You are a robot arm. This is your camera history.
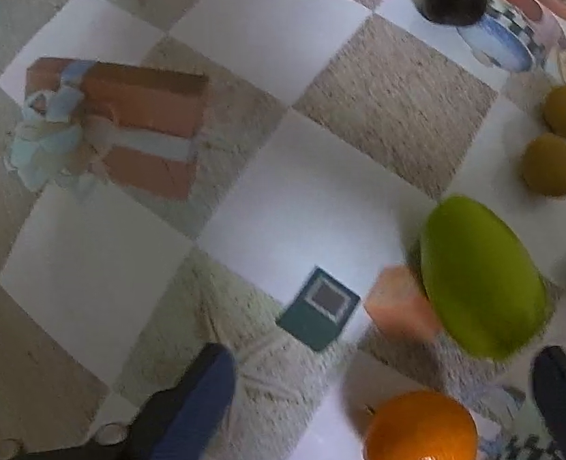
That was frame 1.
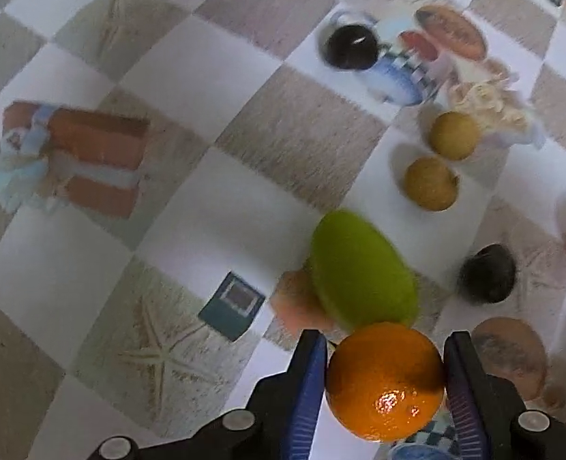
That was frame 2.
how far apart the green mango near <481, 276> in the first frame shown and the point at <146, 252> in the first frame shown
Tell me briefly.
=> Close to 11.2 centimeters.
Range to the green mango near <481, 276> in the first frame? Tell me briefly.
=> 11.3 centimeters, roughly.
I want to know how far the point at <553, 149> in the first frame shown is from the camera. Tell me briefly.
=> Estimated at 13.0 centimeters.
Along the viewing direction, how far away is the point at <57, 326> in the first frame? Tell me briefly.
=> Looks like 14.1 centimeters.
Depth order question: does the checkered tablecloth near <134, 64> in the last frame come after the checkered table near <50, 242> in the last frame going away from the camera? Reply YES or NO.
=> YES
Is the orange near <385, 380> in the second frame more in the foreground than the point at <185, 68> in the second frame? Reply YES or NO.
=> YES
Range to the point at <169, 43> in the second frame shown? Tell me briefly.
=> Around 21.0 centimeters.
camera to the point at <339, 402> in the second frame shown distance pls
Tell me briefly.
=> That's 11.2 centimeters.
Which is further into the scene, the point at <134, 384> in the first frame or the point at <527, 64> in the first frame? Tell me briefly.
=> Probably the point at <527, 64> in the first frame.
